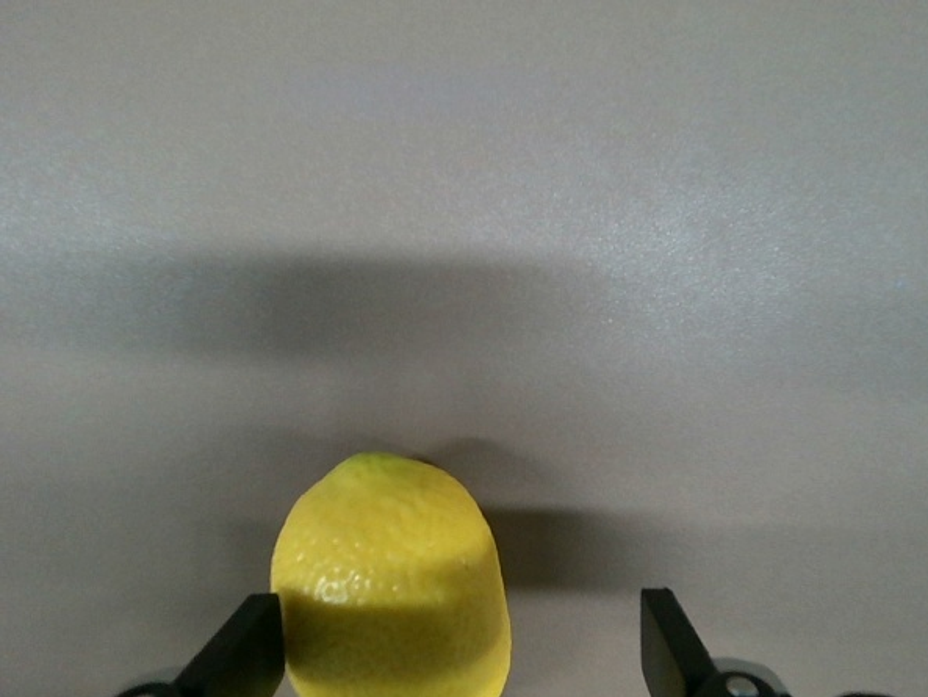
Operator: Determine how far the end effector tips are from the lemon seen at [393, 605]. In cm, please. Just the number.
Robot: 2.5
